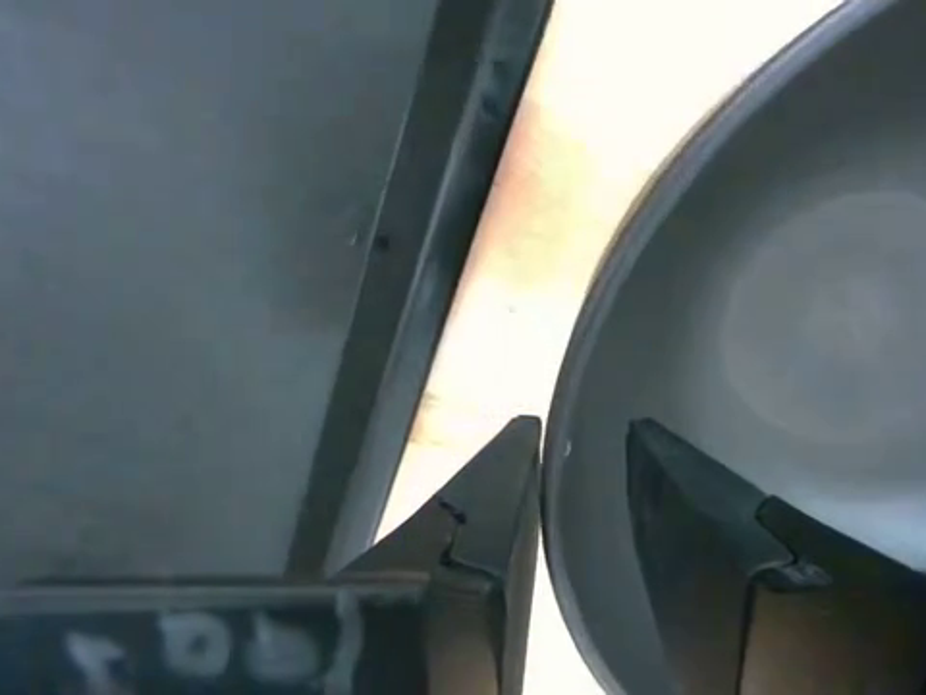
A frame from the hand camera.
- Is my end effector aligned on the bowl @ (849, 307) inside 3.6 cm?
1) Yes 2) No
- 2
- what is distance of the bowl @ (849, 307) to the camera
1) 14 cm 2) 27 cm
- 1
